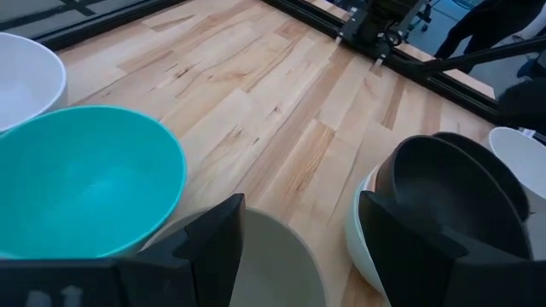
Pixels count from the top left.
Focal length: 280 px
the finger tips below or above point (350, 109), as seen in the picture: below
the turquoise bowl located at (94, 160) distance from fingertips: 25.7 centimetres
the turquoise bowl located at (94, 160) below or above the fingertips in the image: above
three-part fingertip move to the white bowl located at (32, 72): left by 27.6 centimetres; up by 4.0 centimetres; forward by 21.5 centimetres
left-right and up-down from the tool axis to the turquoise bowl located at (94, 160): left by 19.5 centimetres; down by 4.4 centimetres
